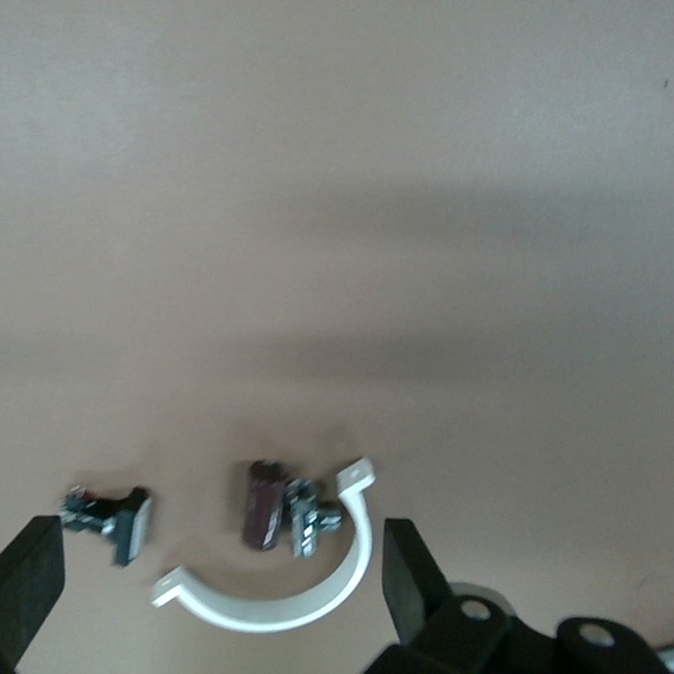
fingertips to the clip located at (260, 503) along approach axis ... 8.7 inches
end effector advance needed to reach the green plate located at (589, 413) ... Not in this picture
